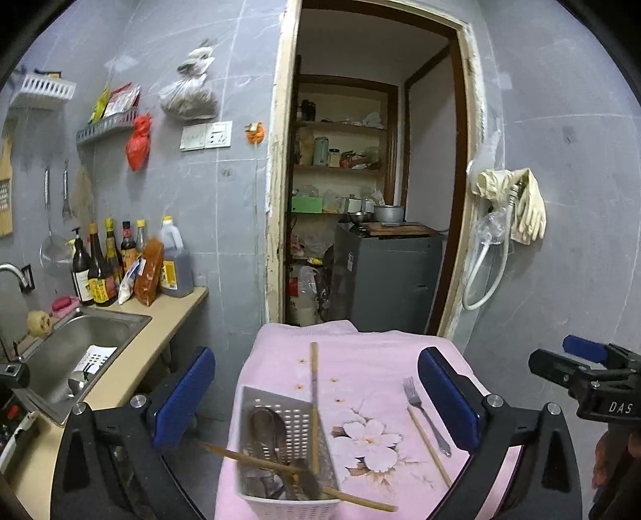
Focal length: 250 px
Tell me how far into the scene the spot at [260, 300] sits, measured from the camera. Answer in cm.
81.9cm from the camera.

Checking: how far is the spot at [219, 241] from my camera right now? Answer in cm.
About 73.9cm from the camera.

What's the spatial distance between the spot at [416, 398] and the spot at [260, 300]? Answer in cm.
The distance is about 58.9cm.

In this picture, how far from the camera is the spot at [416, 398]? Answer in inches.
I'd say 15.3in.

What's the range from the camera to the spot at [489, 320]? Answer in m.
Depth: 0.793m.

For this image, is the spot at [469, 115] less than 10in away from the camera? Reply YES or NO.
NO

